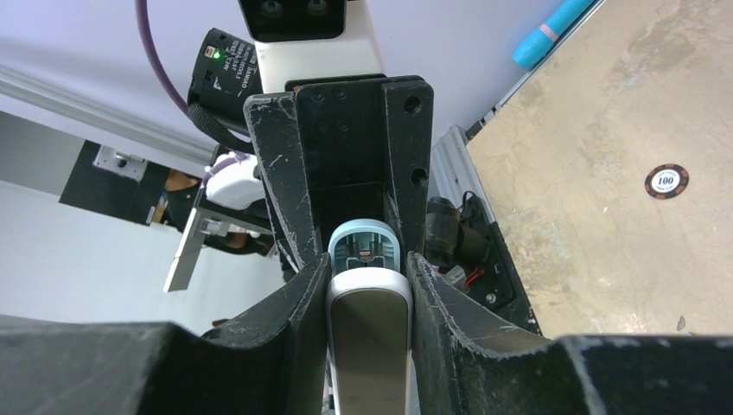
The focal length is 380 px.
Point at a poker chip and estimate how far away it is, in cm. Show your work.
Position in the image: (667, 179)
Edges: (666, 164), (666, 198)
Size in pixels = 198 - 164 = 34 px
True size ~ 3.8 cm
Distance from the camera = focal length * true size / size in pixels = 380 * 3.8 / 34 = 42.5 cm
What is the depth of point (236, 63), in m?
0.23
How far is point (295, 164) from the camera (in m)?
0.16
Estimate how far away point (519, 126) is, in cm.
61.8
